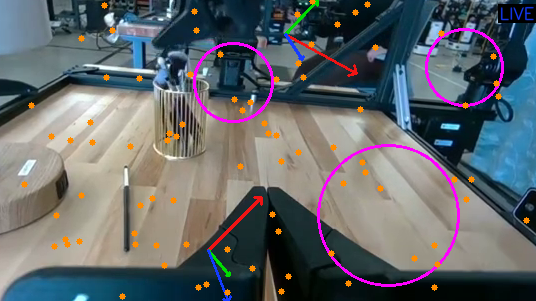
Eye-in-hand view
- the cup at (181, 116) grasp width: 2.8 in
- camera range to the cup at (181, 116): 17.6 in
